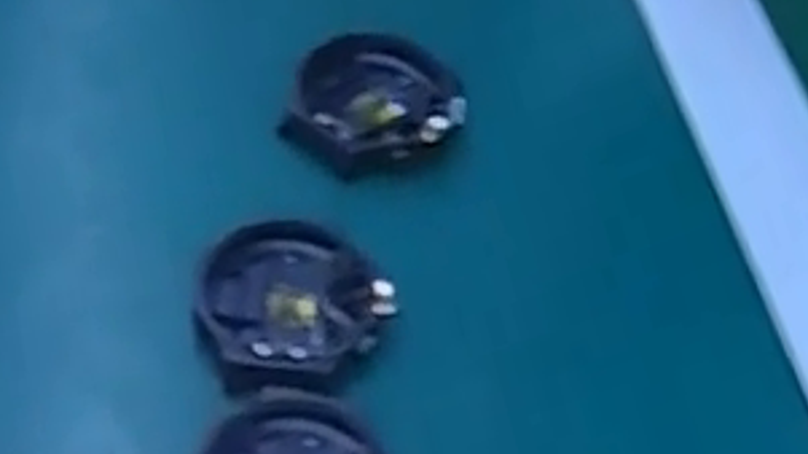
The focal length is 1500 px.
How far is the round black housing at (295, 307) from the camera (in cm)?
39.4
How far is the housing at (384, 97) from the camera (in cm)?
45.2
